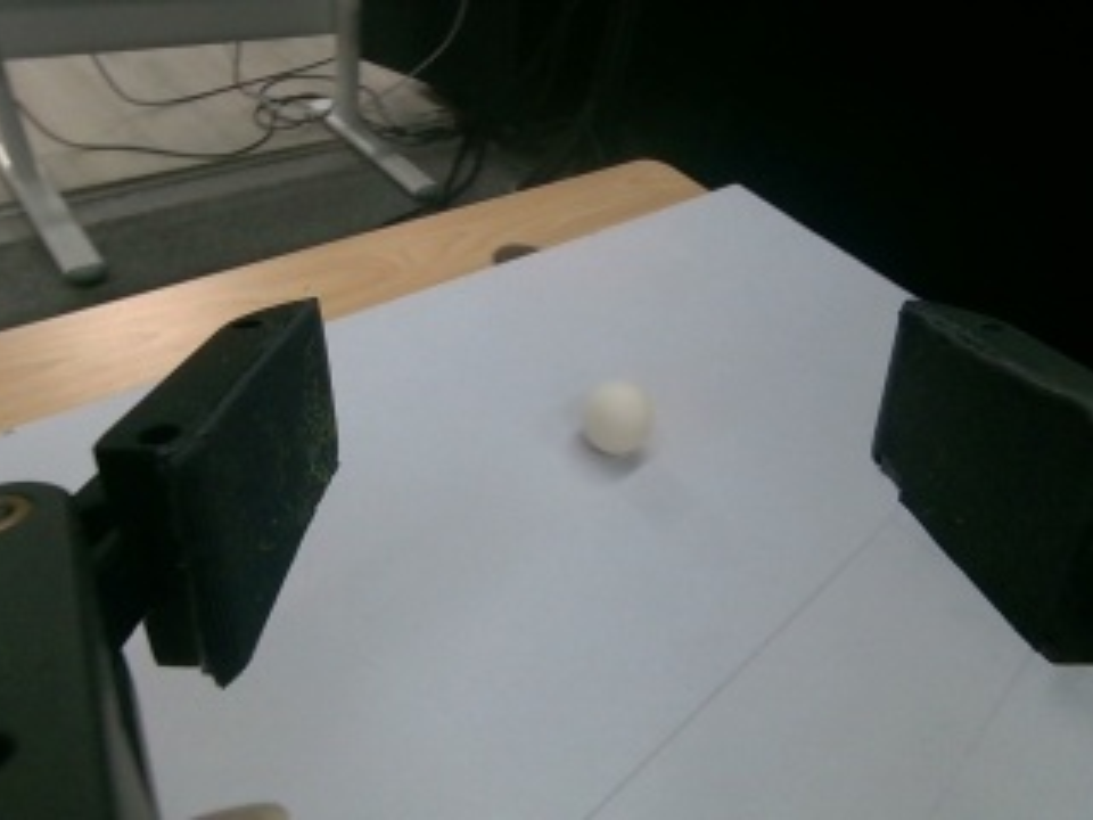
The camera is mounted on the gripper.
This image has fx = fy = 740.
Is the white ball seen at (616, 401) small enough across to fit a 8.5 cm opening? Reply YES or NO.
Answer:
YES
